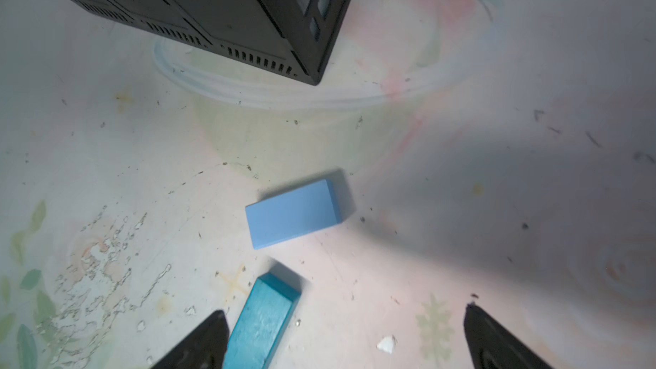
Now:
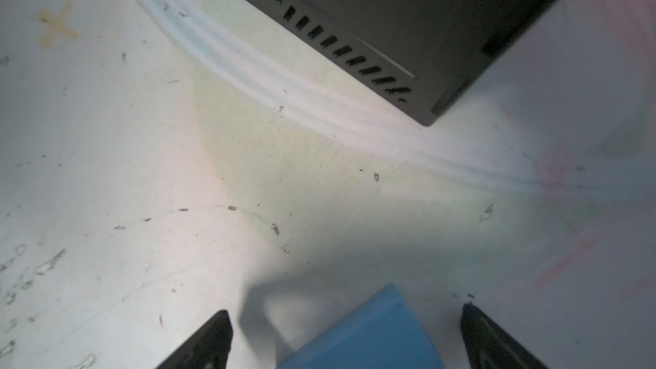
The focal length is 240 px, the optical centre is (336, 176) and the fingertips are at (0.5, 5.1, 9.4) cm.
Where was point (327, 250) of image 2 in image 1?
[277, 170]
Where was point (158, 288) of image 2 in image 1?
[195, 218]
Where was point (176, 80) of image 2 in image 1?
[185, 105]
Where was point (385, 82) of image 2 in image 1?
[282, 68]
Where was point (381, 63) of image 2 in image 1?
[273, 59]
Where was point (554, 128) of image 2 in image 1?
[387, 62]
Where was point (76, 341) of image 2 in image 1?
[160, 259]
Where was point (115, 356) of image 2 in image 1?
[180, 261]
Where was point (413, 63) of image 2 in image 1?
[280, 52]
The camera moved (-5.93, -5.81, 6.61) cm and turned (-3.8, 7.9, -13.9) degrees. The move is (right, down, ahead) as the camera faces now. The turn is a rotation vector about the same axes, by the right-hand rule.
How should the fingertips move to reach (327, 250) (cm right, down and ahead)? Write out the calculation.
In image 1: (277, 170)
Lens distortion: small
Without the rotation = (277, 170) rotated by (3.8, -7.9, 13.9) degrees = (246, 135)
Parallax in y = 135 - 250 = -115 px
Pixels from centre = 135 - 176 = -41 px
Depth = (focal length · move down - pixels from centre · move ahead) / parallax = (240 · (-5.81) - (-41) · 6.61) / (-115) = (-1394.4 - (-271.01)) / (-115) = -1123.39 / (-115) = 9.8 cm
Right of the camera ≈ -0.4 cm
Down from the camera ≈ 2.8 cm
From the fingertips = (right, down, depth) - fingertips = (-0.4, 2.8, 9.8) - (0.5, 5.1, 9.4) = (-0.9, -2.3, 0.4) cm
Between the fingers? no
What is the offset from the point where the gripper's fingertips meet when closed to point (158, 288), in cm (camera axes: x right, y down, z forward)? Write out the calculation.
In image 1: (195, 218)
Lens distortion: small
Without the rotation = (195, 218) rotated by (3.8, -7.9, 13.9) degrees = (143, 163)
Parallax in y = 163 - 288 = -125 px
Pixels from centre = 163 - 176 = -13 px
Depth = (focal length · move down - pixels from centre · move ahead) / parallax = (240 · (-5.81) - (-13) · 6.61) / (-125) = (-1394.4 - (-85.93)) / (-125) = -1308.47 / (-125) = 10.5 cm
Right of the camera ≈ -7.8 cm
Down from the camera ≈ 4.5 cm
From the fingertips = (right, down, depth) - fingertips = (-7.8, 4.5, 10.5) - (0.5, 5.1, 9.4) = (-8.3, -0.6, 1.1) cm
Between the fingers? no
